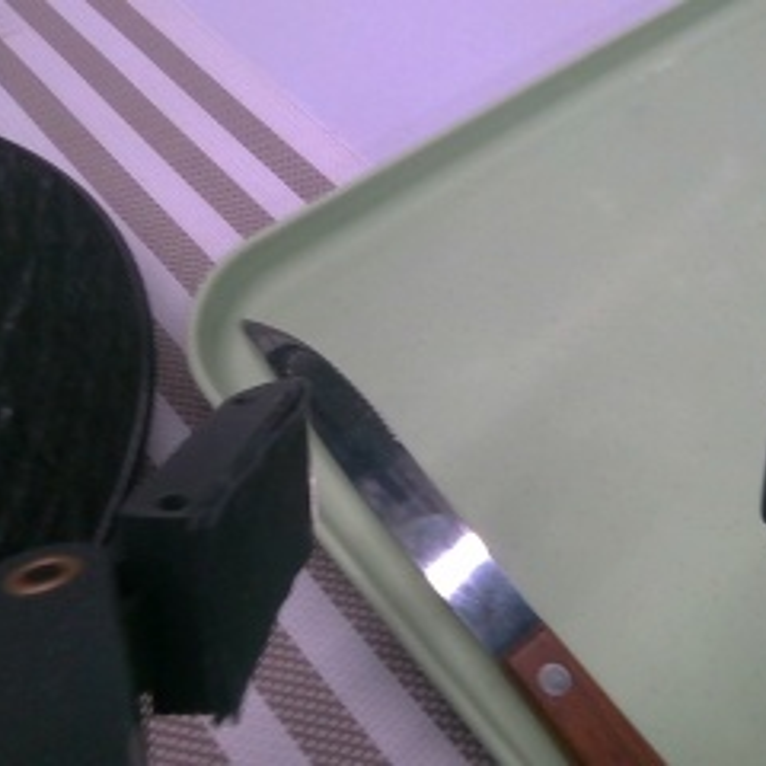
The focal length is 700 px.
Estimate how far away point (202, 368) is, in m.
0.16
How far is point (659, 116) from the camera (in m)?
0.24
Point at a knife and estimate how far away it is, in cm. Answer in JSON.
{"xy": [595, 732], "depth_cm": 13.4}
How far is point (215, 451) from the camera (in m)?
0.08
